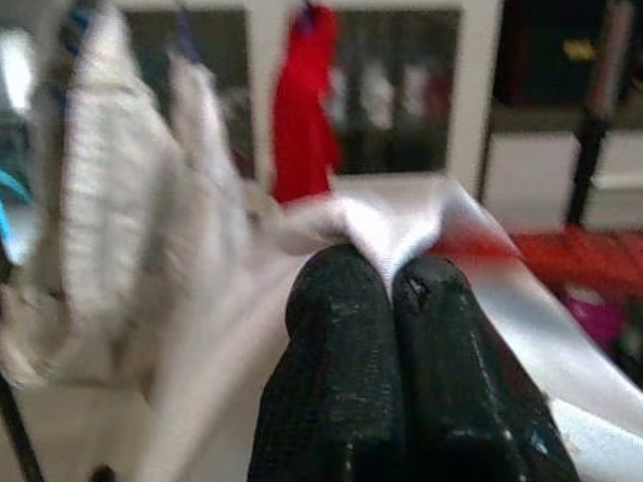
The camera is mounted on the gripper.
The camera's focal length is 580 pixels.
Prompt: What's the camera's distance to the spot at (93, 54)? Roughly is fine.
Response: 18 inches

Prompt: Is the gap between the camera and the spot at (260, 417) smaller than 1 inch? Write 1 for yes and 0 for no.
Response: 0

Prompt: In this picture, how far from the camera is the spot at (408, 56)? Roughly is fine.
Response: 40 inches

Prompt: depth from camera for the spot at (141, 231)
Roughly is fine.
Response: 19 inches

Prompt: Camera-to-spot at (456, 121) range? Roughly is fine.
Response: 41 inches

